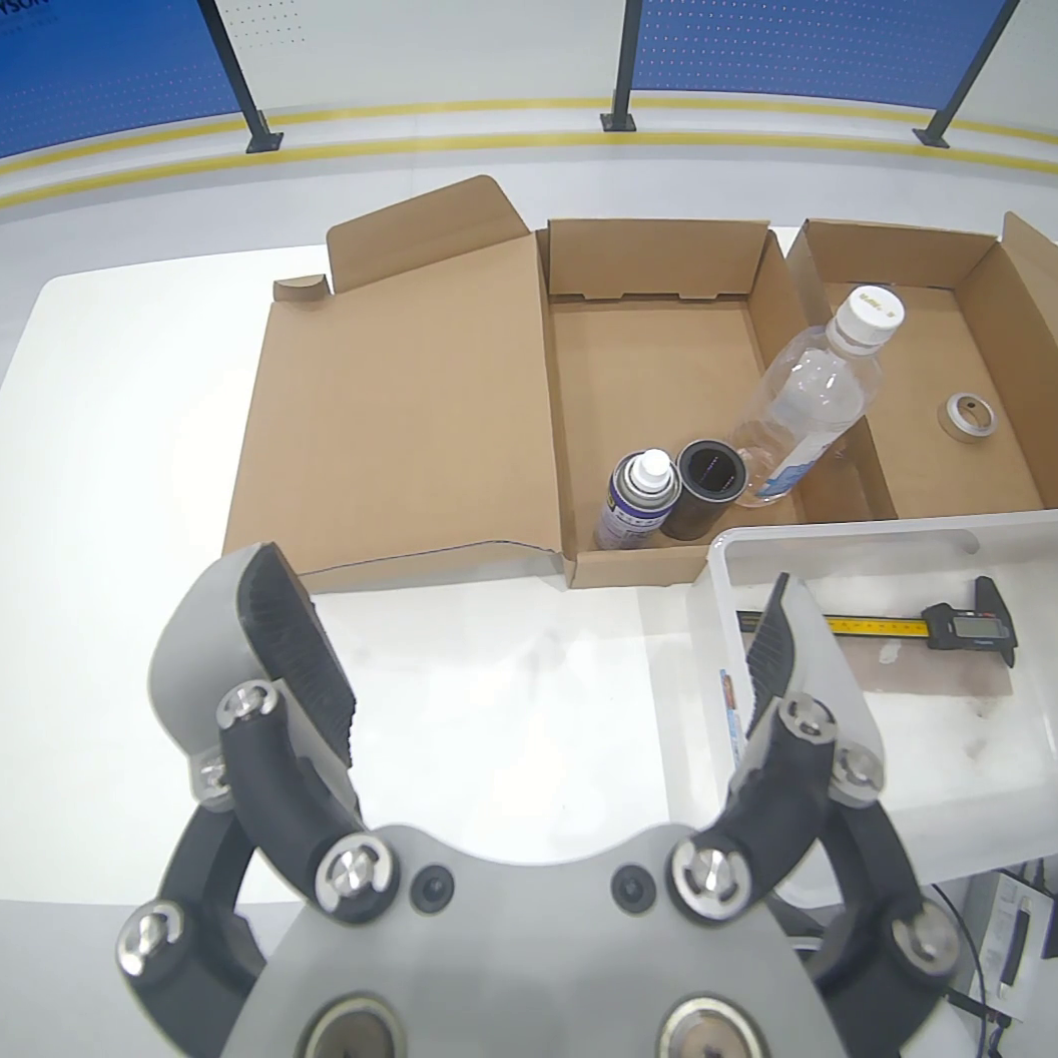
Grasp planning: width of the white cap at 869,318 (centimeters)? 3.5 centimeters
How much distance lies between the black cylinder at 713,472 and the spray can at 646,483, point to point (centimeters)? 8.1 centimeters
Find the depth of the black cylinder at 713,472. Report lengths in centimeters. 34.0 centimeters
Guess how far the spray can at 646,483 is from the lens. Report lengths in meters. 0.289 meters
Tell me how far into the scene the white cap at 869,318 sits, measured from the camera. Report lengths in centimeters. 23.5 centimeters
